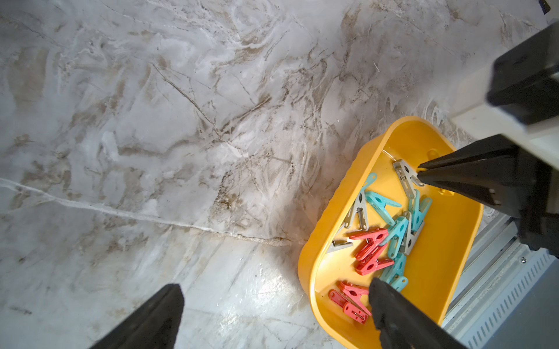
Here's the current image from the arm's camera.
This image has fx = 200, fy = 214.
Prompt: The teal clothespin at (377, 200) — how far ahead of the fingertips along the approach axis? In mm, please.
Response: It's 168 millimetres.

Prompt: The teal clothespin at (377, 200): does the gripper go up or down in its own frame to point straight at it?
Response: You'd move down.

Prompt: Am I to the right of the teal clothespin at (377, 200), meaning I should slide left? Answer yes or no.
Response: no

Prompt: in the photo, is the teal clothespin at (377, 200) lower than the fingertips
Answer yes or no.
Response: No.

